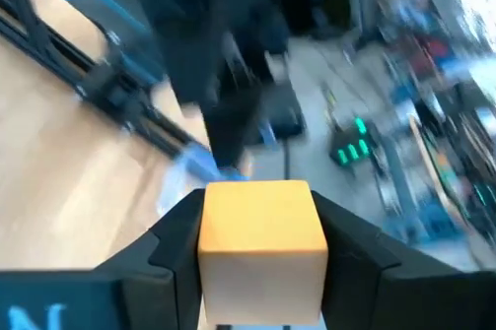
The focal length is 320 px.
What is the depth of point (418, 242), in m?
2.769
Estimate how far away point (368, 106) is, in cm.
379.3
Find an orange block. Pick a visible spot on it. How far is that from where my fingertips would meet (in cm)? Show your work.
Where the fingertips would meet: pixel (245, 210), depth ≈ 10.9 cm
Orange block: pixel (261, 230), depth ≈ 7.8 cm
Ahead = object depth − fingertip depth = 7.8 − 10.9 = -3.1 cm
Right of the fingertips ≈ 0.1 cm
Down from the fingertips ≈ 0.0 cm
Straight-line distance = √(ahead² + right² + down²) = √((-3.1)² + 0.1² + 0.0²) = 3.1 cm
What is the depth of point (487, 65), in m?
3.222
